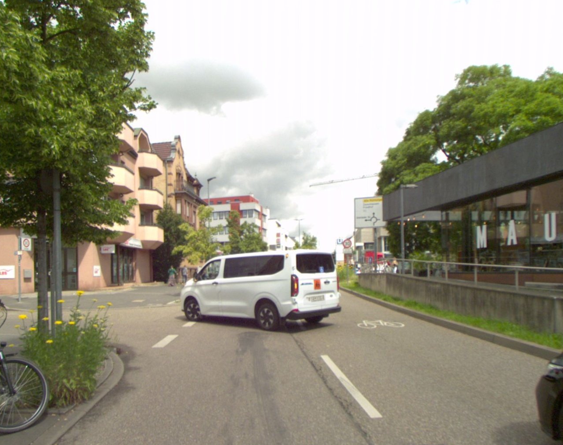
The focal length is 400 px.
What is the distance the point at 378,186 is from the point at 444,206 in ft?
84.9

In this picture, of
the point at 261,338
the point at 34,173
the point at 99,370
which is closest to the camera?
the point at 34,173

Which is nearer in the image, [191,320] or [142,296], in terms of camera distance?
[191,320]

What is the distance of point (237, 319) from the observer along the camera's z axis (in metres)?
10.2

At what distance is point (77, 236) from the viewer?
5.82m

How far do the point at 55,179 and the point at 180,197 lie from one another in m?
34.3

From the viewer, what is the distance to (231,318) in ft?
34.0

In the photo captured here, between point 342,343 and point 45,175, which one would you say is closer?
point 45,175

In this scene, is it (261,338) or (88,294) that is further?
(88,294)

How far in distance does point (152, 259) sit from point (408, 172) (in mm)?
23276

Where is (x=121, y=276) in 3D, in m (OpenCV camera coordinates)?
(-11.71, 3.89, 27.52)

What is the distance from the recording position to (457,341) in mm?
8450

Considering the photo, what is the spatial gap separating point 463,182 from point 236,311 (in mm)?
11122

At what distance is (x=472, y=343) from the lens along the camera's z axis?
813 cm

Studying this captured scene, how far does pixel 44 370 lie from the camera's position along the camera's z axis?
144 inches

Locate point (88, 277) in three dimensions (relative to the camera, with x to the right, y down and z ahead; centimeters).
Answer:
(-1120, 315, 2161)

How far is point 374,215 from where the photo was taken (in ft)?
79.2

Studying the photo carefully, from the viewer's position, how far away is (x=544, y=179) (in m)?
13.3

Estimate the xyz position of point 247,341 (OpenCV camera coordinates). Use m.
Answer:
(-0.82, 2.75, 8.94)

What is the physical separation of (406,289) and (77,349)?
12.4 metres

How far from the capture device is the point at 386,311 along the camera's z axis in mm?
13690

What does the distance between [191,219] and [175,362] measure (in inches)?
1307

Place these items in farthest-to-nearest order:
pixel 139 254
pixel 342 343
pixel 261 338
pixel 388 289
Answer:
pixel 139 254
pixel 388 289
pixel 261 338
pixel 342 343
